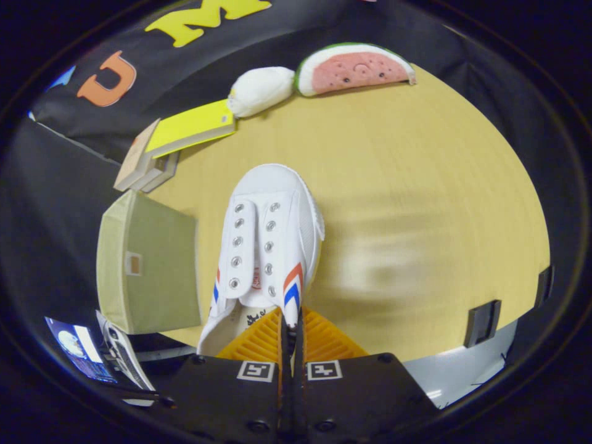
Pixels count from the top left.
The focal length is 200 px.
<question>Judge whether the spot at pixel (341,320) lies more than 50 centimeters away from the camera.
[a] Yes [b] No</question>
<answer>b</answer>
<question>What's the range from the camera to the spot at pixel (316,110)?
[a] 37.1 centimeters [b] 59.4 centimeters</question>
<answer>a</answer>
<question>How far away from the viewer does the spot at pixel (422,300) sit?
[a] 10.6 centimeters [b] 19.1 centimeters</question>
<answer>b</answer>
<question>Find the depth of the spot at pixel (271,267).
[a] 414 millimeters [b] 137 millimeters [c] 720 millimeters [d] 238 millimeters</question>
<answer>b</answer>
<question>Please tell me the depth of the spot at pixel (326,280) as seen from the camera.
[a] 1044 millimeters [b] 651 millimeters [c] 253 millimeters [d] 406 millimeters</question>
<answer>c</answer>
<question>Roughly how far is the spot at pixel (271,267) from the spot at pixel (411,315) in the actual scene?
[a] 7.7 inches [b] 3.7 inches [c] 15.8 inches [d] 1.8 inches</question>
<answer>a</answer>
